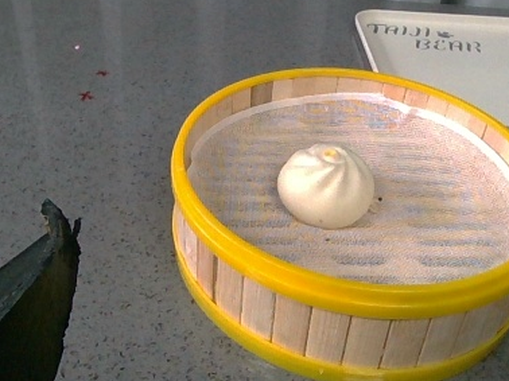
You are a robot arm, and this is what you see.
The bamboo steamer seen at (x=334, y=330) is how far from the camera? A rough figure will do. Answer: 25 centimetres.
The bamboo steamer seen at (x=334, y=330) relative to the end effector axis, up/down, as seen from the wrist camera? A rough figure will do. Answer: Down by 13 centimetres.
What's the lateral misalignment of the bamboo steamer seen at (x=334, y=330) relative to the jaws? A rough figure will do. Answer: Right by 3 centimetres.
